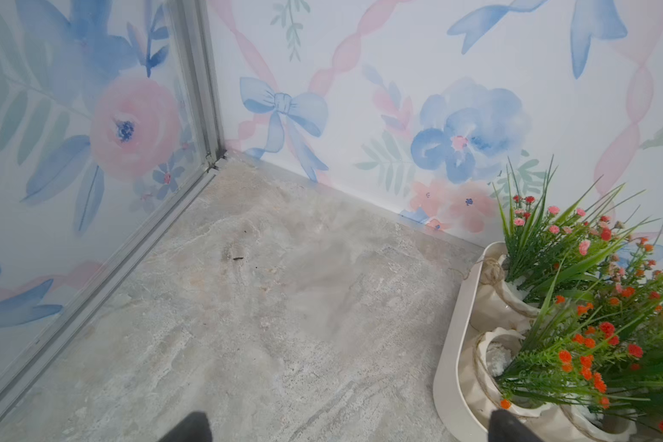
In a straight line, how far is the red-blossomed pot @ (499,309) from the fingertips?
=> Around 0.326 metres.
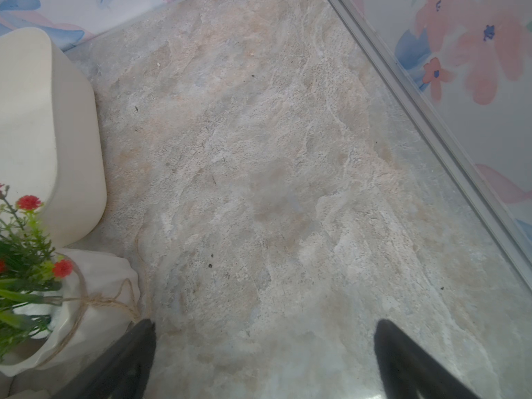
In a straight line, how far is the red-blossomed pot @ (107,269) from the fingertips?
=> Around 0.217 metres.
